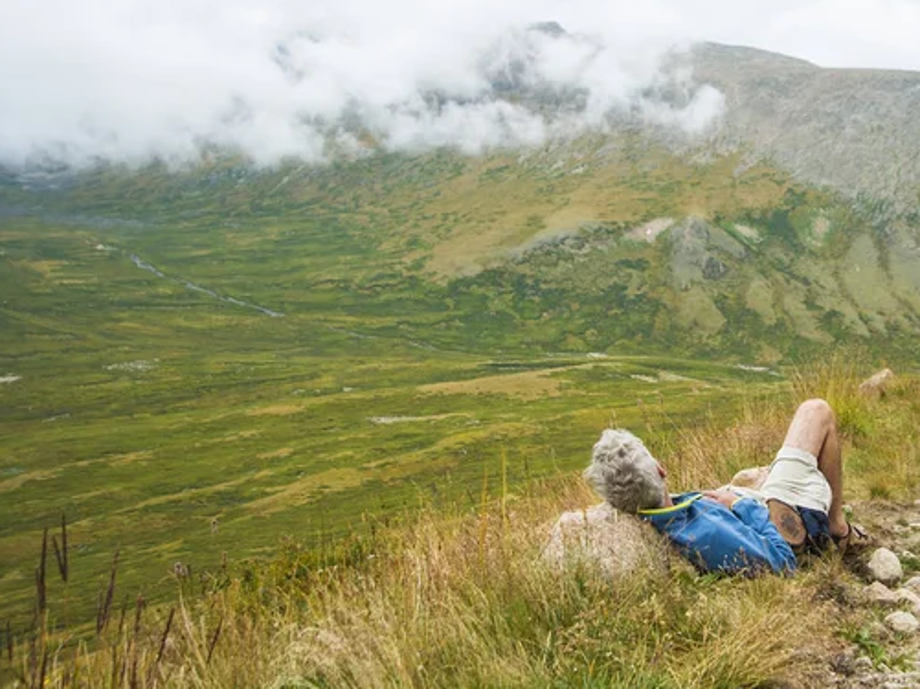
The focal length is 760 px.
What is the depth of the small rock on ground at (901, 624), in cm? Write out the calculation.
Opposite edges: (884, 617), (919, 627)
Actual size ≈ 26.4 cm
Apparent size = √((919 − 884)² + (627 − 617)²) = 36 px
Depth = focal length × actual size / apparent size = 760 × 26.4 / 36 = 557.3 cm
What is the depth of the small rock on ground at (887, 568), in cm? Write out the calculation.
Opposite edges: (886, 548), (887, 585)
Actual size ≈ 32.2 cm
Apparent size = √((887 − 886)² + (585 − 548)²) = 37 px
Depth = focal length × actual size / apparent size = 760 × 32.2 / 37 = 661.4 cm
